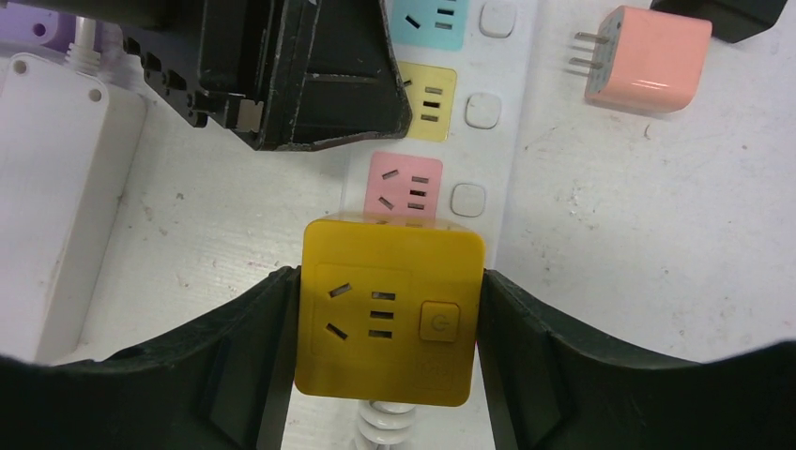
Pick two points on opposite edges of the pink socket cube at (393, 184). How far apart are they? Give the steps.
True size ≈ 3.4 cm
Edges: (368, 181), (439, 190)
Size in the image = sqrt((439 - 368)^2 + (190 - 181)^2) = 72 px
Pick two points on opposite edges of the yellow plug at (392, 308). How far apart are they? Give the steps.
True size ≈ 5.6 cm
Edges: (300, 302), (477, 315)
Size in the image = sqrt((477 - 300)^2 + (315 - 302)^2) = 177 px
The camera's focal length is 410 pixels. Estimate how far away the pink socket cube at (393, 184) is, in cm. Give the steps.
Depth = focal length * true size / size in the image = 410 * 3.4 / 72 = 19.4 cm
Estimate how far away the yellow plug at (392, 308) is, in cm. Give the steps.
Depth = focal length * true size / size in the image = 410 * 5.6 / 177 = 13.0 cm
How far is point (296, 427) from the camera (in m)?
0.239
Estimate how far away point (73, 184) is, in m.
0.194
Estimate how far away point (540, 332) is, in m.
0.084
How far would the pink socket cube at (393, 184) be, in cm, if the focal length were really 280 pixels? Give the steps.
Depth = focal length * true size / size in the image = 280 * 3.4 / 72 = 13.2 cm
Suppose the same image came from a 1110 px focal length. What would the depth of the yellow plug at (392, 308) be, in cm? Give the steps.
Depth = focal length * true size / size in the image = 1110 * 5.6 / 177 = 35.1 cm
